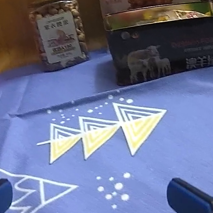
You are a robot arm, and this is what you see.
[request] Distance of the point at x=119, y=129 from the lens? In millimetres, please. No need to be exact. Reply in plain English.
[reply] It's roughly 268 millimetres from the lens.
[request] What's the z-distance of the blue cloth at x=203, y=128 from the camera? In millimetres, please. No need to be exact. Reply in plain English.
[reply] About 245 millimetres from the camera.
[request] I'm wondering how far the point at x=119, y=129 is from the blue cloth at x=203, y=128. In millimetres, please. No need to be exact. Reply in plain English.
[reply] About 91 millimetres apart.
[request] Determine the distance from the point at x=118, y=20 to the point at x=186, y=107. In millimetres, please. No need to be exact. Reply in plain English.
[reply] I get 223 millimetres.
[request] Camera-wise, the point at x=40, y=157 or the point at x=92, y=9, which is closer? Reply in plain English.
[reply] The point at x=40, y=157 is nearer.
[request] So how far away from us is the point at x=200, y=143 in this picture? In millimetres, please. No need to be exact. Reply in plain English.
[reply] It's roughly 227 millimetres from the lens.
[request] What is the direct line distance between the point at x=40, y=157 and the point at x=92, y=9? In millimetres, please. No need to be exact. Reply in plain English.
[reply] Straight line: 366 millimetres.
